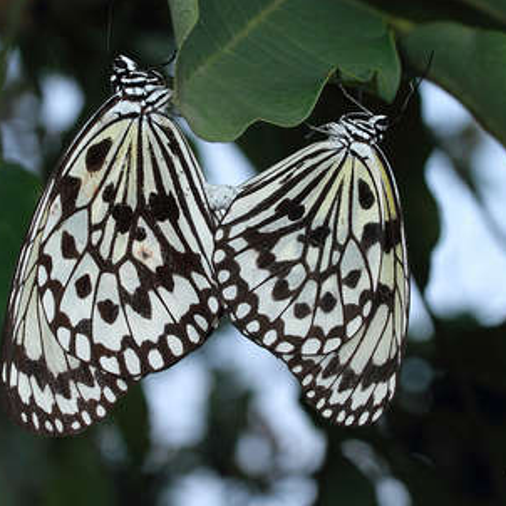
| the mating butterfly pair near (203,265) depth | 26 cm |
